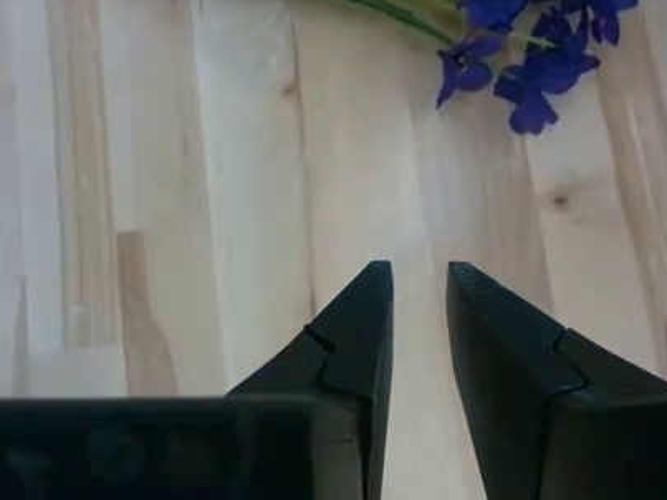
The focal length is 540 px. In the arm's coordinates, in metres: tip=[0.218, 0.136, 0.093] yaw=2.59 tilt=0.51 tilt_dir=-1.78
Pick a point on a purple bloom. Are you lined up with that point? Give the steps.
Purple bloom: at (469, 72)
Spot straight below the gripper: (455, 276)
Error right in the image ≈ 0.006 m
Error up in the image ≈ 0.080 m
Image right, in the arm's axes = (cos(yaw), sin(yaw)) = (cos(2.59), sin(2.59)) = (-0.852, 0.524)
Image up, in the arm's axes = (-sin(yaw), cos(yaw)) = (-0.524, -0.852)
Move = error right × image right + error up × image up = 0.006 × (-0.852, 0.524) + 0.080 × (-0.524, -0.852) = (-0.047, -0.065) m
New position = tip + move = (0.218, 0.136) + (-0.047, -0.065) = (0.171, 0.071) m
Length of the move = √((-0.047)² + (-0.065)²) = 0.080 m
Lined up (within 0.02 m)? 0.080 ≥ 0.02, so no
